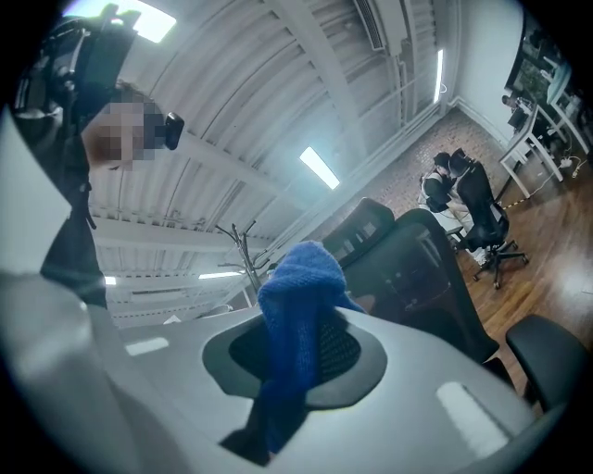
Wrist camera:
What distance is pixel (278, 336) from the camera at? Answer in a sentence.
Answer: Seen from the camera, pixel (278, 336) lies at a depth of 7.8 centimetres.
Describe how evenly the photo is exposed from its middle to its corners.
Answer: The middle is fairly well lit, while the corners fade to black.
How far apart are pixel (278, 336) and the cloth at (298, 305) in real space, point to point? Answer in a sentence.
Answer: The direct distance between pixel (278, 336) and the cloth at (298, 305) works out to 2.4 centimetres.
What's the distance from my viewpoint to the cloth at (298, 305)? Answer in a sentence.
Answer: The estimated depth of the cloth at (298, 305) from the camera is 8.4 centimetres.
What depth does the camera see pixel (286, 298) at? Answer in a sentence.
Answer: Looking through the camera, pixel (286, 298) is about 8.2 centimetres away.
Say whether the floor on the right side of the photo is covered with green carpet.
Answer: No, the floor there is brown and looks like wood.
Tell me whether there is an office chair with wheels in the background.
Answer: Yes, on the right.
